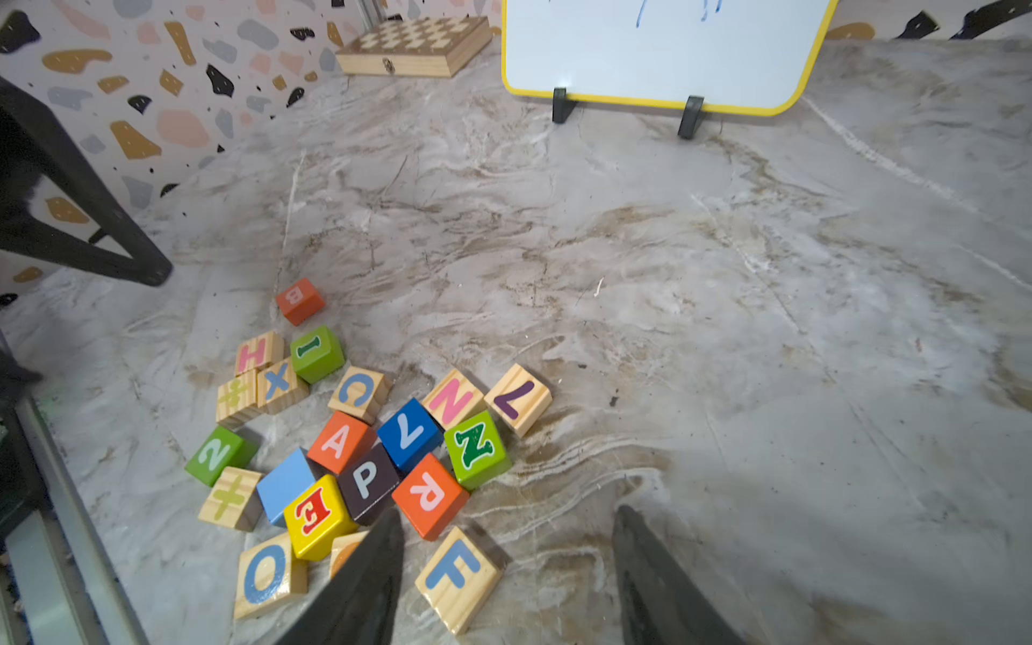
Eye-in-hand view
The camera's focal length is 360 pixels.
- Is it accurate to tell a viewer of this photo that the green block at column 478, row 455 sits on the right side of the plain light blue block at column 281, row 487? Format: JSON
- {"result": "yes"}
- Pushing the green block at column 478, row 455 over toward the plain light blue block at column 281, row 487: left or right, camera view? Format: JSON
- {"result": "left"}
